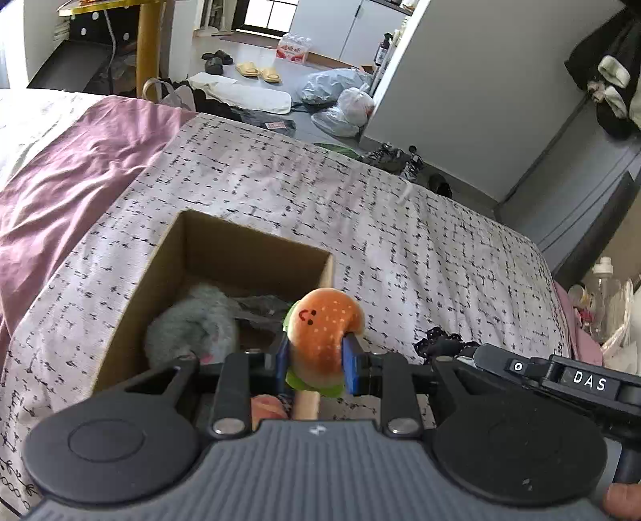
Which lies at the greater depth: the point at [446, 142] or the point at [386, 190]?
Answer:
the point at [446, 142]
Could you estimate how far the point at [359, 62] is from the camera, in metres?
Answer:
about 2.037 metres
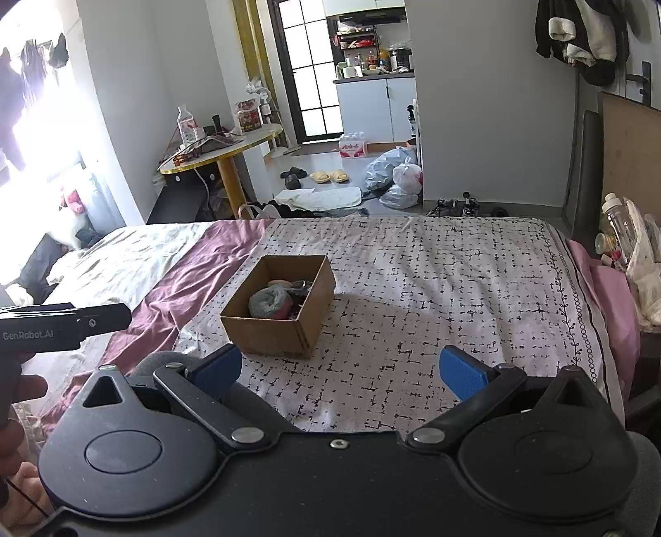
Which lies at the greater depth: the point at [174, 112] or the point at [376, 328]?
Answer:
the point at [174, 112]
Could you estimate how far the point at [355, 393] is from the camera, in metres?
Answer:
about 0.458 metres
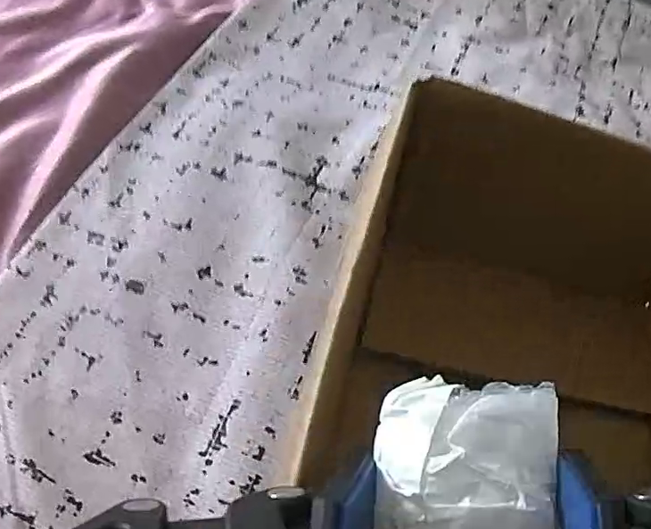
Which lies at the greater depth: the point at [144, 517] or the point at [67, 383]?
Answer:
the point at [67, 383]
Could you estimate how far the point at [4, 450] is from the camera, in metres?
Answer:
about 0.237 metres
